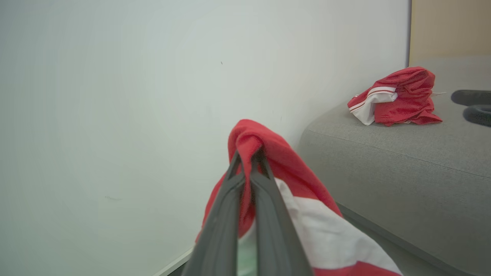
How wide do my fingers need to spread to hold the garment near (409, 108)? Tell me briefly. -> Approximately 12.0 cm.
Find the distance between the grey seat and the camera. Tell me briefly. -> Around 40.7 cm.
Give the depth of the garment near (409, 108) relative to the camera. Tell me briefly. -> The camera is 44.5 cm from the garment near (409, 108).
